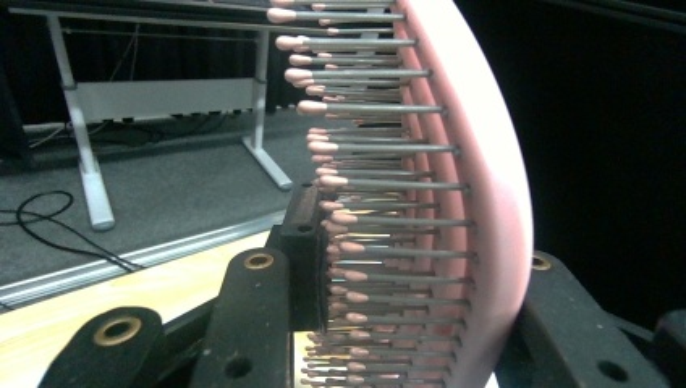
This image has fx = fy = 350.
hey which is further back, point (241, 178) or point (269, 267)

Point (241, 178) lies farther out.

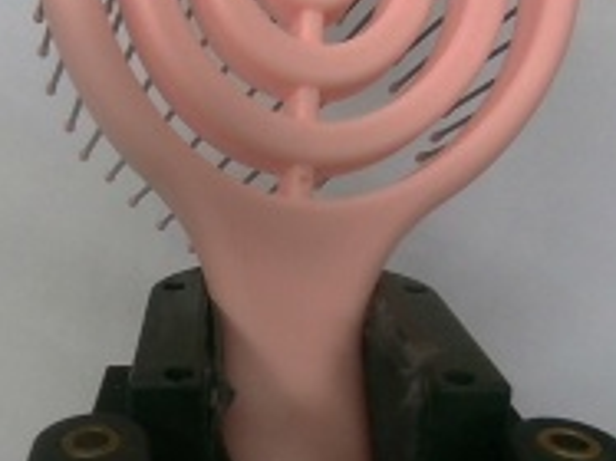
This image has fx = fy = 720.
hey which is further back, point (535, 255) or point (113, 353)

Point (535, 255) lies farther out.

